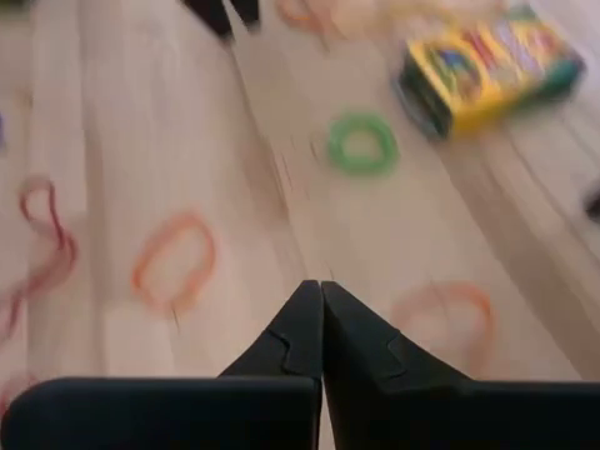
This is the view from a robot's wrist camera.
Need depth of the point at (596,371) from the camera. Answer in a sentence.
The distance between the lens and the point at (596,371) is 0.212 m.
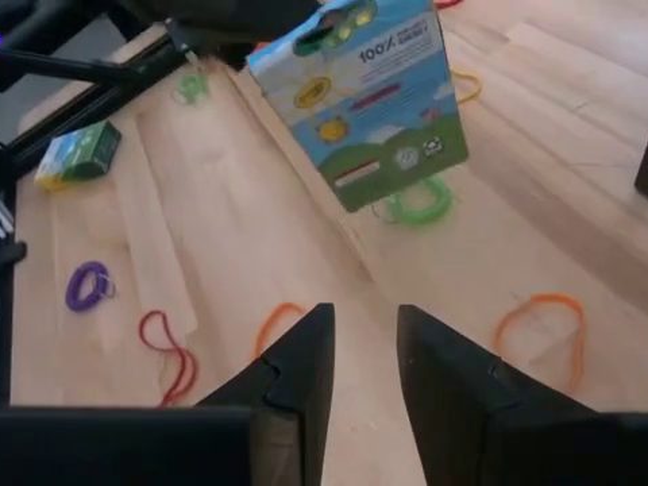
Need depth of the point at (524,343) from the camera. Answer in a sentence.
The distance between the lens and the point at (524,343) is 0.256 m.
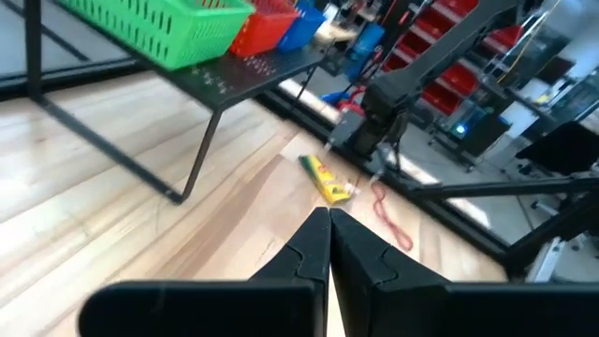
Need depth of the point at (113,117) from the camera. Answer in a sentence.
The distance between the lens and the point at (113,117) is 0.377 m.
